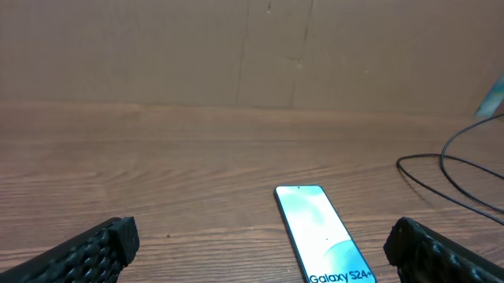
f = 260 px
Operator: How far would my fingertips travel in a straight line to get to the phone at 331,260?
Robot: Approximately 22.4 cm.
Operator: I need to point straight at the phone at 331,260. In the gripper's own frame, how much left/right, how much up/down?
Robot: Right 8.7 cm, down 16.6 cm.
